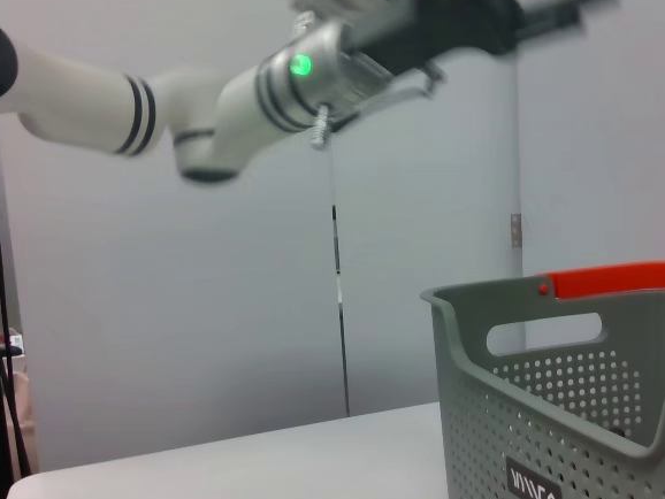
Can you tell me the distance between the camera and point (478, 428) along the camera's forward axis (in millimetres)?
469

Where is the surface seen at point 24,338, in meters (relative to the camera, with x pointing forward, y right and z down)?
(0.919, -0.398, 0.116)

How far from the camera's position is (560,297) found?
598 millimetres

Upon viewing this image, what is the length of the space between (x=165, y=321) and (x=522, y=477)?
612 millimetres

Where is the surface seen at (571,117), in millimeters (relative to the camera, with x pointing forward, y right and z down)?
(808, 277, -153)

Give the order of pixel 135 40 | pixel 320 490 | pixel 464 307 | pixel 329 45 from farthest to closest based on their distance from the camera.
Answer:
pixel 135 40
pixel 320 490
pixel 464 307
pixel 329 45

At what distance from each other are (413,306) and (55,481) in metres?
0.483

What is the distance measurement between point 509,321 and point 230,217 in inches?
17.77

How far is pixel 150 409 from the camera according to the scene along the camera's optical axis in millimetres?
938

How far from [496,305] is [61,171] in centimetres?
59.4

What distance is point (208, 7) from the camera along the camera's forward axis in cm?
89.3

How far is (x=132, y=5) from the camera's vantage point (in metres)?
0.884

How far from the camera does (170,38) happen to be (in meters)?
0.893

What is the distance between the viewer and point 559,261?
84.2 centimetres

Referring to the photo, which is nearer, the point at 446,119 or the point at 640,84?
the point at 640,84

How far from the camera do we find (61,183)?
901mm

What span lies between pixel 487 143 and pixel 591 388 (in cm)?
42.3

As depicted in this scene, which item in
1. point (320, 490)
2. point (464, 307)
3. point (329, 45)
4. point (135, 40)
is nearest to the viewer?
point (329, 45)

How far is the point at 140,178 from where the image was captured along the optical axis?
2.977ft

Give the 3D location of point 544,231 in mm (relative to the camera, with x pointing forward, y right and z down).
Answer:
(870, 266, -22)

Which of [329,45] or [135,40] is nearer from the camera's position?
[329,45]

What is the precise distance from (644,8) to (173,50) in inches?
21.66

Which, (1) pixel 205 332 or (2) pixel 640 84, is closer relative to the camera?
(2) pixel 640 84
